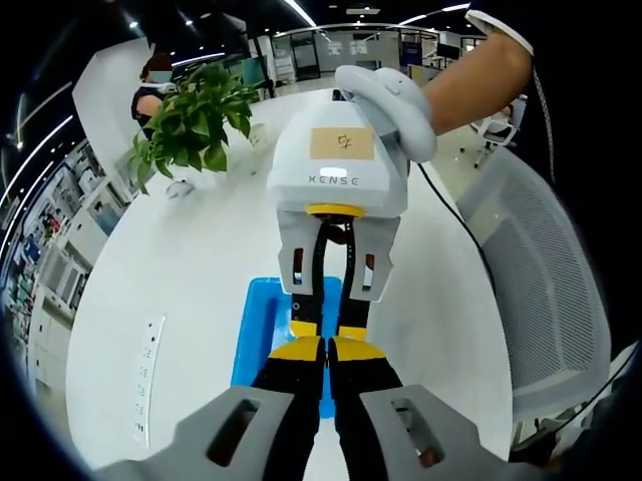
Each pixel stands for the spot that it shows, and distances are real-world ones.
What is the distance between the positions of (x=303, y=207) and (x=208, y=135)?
1.223 ft

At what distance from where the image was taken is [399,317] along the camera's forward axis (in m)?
0.26

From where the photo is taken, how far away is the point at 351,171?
0.08m

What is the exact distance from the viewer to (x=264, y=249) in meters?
0.37

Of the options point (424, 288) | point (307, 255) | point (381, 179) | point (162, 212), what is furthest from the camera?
point (162, 212)

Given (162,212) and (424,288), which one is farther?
(162,212)

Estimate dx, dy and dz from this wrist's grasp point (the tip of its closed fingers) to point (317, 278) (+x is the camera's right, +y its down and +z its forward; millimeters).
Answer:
(-10, -31, 41)

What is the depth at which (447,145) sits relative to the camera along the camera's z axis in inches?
78.55

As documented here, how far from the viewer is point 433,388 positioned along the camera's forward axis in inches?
7.51

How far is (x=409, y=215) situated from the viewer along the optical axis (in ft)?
1.23

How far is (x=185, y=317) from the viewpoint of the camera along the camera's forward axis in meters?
0.30

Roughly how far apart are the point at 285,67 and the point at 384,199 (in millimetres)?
6368

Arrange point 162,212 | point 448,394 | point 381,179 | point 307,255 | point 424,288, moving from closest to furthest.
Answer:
point 381,179 → point 307,255 → point 448,394 → point 424,288 → point 162,212

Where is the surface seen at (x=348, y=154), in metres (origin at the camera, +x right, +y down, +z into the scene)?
(0.009, -0.034, 0.079)

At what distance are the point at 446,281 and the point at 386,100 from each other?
289 mm

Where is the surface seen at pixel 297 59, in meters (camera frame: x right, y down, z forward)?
(-0.791, -5.071, 4.270)

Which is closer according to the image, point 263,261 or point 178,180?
point 263,261

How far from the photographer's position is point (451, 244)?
32.2 cm

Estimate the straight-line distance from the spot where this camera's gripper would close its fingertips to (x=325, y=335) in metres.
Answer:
0.16

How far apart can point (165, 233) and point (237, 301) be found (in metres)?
0.35

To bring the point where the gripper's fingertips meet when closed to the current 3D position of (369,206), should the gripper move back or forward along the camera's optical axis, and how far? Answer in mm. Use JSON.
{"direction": "back", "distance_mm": 27}

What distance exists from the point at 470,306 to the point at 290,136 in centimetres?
31.6

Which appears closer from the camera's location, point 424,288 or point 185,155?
point 424,288

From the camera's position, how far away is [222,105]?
381mm

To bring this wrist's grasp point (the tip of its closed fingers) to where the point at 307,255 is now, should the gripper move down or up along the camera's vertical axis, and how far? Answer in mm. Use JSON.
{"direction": "up", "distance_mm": 48}

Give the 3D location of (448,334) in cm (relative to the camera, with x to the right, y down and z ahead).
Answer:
(16.7, 12.6, 23.2)

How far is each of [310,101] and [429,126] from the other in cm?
122.5
